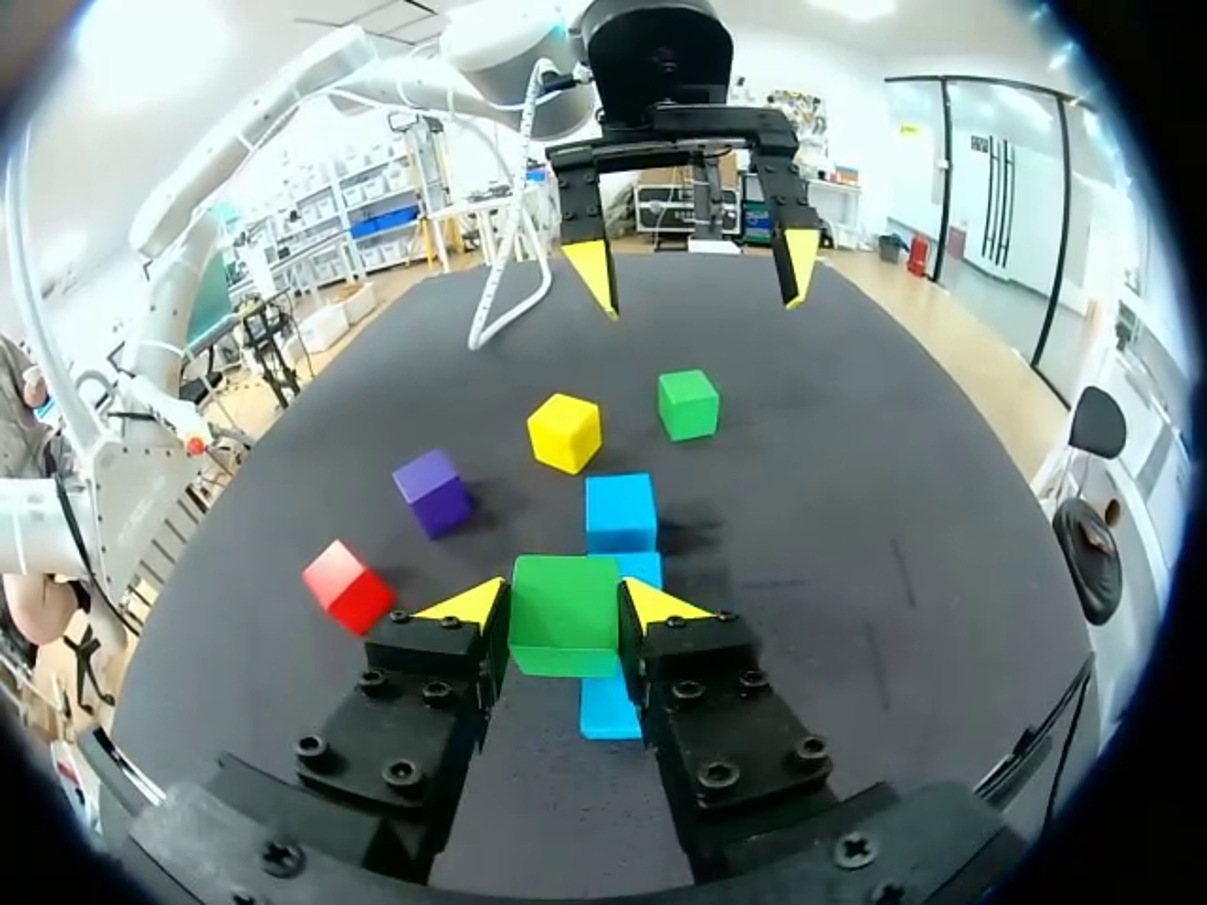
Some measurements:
**Question:** To pass between the red cube @ (342, 583) and the green cube @ (562, 636) without going around either, which side of the red cube @ (342, 583) should the fingers skim past, left or right?
(A) left
(B) right
**Answer:** B

**Question:** Would it be wrong to deny that the centred yellow cube @ (562, 428) is to the left of the red cube @ (342, 583), from the camera's perspective?
(A) yes
(B) no
**Answer:** B

